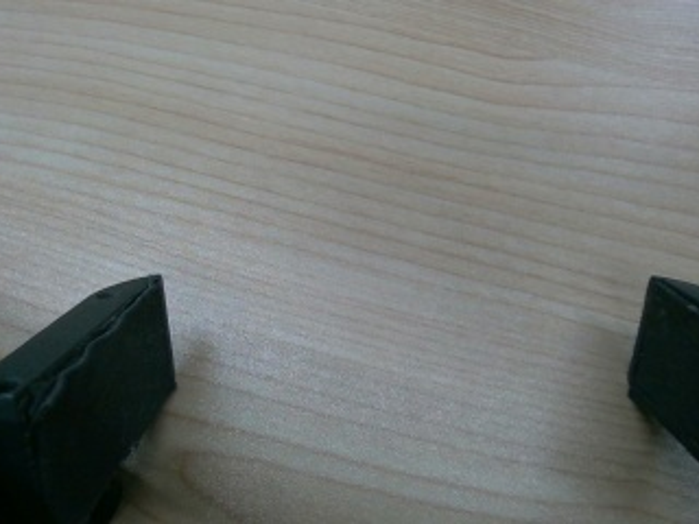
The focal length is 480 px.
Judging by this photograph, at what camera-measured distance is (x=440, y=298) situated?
0.103m

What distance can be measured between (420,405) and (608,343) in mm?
42

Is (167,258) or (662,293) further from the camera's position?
(167,258)

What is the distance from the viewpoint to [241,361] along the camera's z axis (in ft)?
0.320

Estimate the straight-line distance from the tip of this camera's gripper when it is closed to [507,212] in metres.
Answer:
0.032

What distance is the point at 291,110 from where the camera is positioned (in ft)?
0.422

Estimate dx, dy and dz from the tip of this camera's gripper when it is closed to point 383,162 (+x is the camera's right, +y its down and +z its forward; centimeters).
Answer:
(-0.2, -3.1, 0.7)

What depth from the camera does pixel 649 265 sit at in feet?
0.345

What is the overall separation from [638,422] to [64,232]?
0.131 meters

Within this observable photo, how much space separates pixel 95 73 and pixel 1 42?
3.4 centimetres

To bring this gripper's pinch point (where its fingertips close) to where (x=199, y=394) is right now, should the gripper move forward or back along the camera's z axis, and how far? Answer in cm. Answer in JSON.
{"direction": "back", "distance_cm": 1.8}

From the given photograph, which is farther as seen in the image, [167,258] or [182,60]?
[182,60]

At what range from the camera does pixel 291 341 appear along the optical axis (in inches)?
3.90

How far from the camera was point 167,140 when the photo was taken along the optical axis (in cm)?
12.4

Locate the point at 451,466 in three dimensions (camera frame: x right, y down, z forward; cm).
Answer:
(1.9, 3.8, 8.8)

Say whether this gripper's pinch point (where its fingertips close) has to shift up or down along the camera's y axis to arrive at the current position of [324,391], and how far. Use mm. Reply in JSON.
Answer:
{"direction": "down", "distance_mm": 19}

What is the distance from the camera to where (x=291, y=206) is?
4.50 inches

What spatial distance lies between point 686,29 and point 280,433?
162 millimetres

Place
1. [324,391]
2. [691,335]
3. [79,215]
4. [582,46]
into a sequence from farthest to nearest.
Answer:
1. [582,46]
2. [79,215]
3. [324,391]
4. [691,335]

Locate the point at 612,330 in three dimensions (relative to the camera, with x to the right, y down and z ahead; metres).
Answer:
(0.055, 0.014, 0.099)

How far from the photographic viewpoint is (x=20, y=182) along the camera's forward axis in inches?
4.71

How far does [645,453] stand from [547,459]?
0.019m

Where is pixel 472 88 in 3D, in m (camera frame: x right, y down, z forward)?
(0.034, -0.048, 0.131)

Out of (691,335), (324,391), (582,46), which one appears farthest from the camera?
(582,46)

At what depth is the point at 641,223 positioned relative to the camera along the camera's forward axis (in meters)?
0.110

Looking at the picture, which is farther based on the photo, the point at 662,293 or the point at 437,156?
the point at 437,156

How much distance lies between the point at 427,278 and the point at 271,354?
1.46 inches
